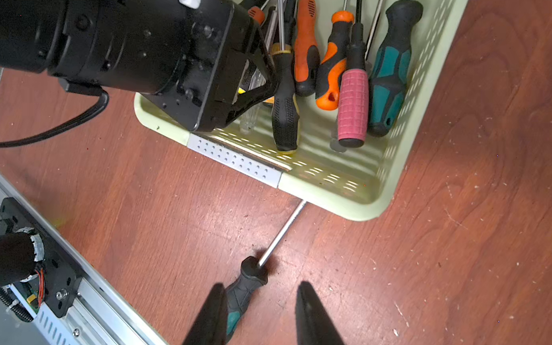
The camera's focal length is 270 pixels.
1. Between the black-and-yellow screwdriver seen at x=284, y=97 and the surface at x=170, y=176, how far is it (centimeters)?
around 17.2 cm
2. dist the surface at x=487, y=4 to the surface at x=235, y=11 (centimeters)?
around 21.0 cm
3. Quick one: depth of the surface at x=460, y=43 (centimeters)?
around 21.6 cm
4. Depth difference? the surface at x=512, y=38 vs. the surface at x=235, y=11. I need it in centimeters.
around 7.9 cm
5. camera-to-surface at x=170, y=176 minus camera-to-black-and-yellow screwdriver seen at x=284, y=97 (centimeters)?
around 8.6 cm
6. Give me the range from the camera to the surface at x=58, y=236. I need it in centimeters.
around 38.6 cm
